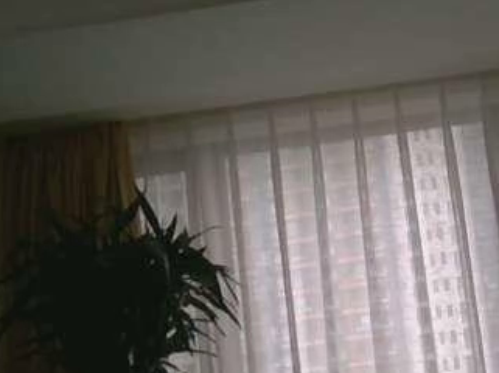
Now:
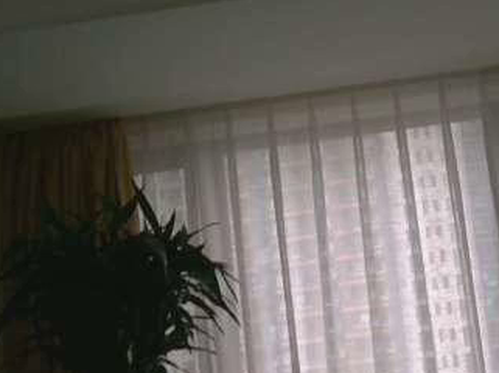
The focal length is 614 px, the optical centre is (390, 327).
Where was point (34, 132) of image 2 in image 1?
[36, 135]
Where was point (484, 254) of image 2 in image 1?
[485, 256]
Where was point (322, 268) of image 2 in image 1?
[323, 270]
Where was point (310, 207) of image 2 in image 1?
[311, 210]
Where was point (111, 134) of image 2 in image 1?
[112, 137]
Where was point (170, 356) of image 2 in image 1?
[171, 359]
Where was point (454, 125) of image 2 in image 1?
[455, 128]
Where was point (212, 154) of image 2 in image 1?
[213, 157]
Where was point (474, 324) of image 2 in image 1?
[475, 326]
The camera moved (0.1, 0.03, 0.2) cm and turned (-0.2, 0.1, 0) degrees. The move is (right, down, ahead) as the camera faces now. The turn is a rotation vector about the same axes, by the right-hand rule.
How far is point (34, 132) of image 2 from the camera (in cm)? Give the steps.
Match in image 1: (36, 135)
Lens distortion: small
Without the rotation = (36, 135) rotated by (0.2, -0.1, 0) degrees = (34, 132)
Disparity in x = 34 - 34 = 0 px, too small to triangulate
Depth ≈ 258.2 cm
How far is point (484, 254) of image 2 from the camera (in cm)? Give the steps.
Match in image 1: (485, 256)
Lens distortion: small
Without the rotation = (485, 256) rotated by (0.2, -0.1, 0) degrees = (484, 254)
Disparity in x = 484 - 484 = 0 px, too small to triangulate
Depth ≈ 261.2 cm
